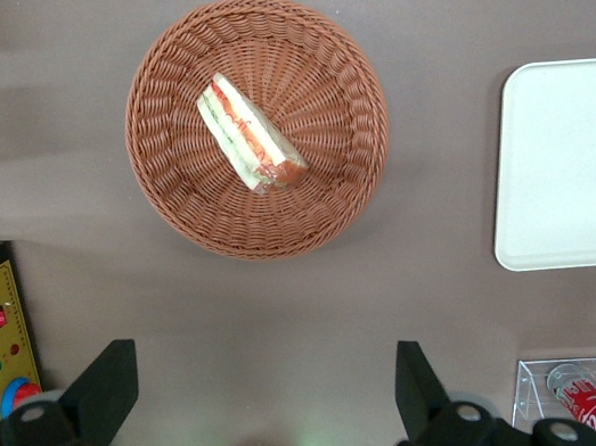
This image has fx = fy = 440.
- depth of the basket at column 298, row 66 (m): 0.508
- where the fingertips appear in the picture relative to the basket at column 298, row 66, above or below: below
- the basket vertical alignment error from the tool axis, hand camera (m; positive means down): -0.153
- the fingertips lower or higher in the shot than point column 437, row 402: higher
